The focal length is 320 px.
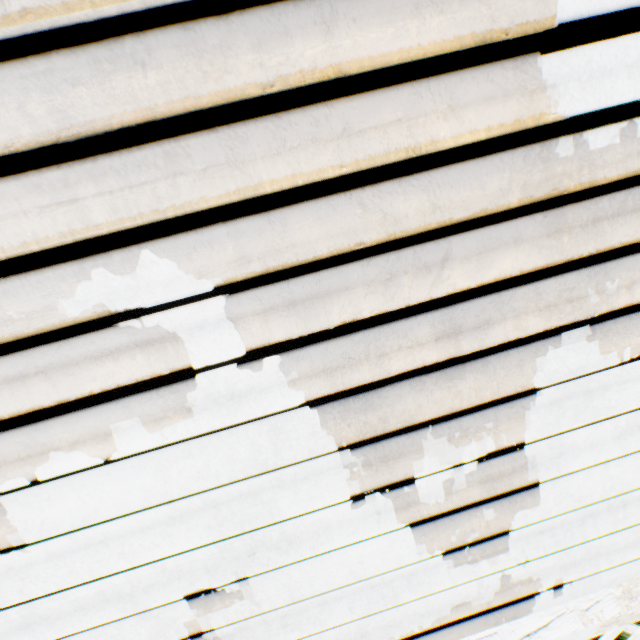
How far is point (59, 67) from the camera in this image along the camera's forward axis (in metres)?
0.79

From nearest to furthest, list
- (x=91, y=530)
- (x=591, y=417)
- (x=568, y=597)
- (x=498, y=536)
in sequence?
(x=91, y=530)
(x=591, y=417)
(x=498, y=536)
(x=568, y=597)

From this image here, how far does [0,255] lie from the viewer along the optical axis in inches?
34.7

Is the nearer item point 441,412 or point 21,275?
point 21,275

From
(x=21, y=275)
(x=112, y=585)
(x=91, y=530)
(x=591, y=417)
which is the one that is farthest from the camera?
(x=591, y=417)

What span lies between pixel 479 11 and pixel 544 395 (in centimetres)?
130

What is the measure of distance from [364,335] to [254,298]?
0.39 m

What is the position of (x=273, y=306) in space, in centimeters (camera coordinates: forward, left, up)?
(102, 15, 4)

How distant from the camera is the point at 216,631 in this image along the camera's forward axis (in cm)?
139

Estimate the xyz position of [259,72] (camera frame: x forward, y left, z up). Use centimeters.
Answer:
(85, 16, 65)

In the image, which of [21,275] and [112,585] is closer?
[21,275]

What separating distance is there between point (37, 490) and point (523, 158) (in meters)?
1.93

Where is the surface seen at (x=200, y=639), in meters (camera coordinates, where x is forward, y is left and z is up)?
(1.39, 0.52, -1.38)

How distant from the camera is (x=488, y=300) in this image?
1124 mm

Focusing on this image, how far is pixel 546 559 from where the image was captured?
5.10ft

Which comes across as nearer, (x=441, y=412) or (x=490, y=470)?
(x=441, y=412)

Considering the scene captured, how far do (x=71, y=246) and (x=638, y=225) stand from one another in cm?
183

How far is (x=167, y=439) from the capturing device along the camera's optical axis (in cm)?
110

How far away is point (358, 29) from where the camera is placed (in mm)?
850

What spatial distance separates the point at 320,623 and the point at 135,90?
213 cm

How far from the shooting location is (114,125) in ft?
2.74

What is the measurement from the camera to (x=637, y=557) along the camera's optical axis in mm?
1650

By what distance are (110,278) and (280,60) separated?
0.76m
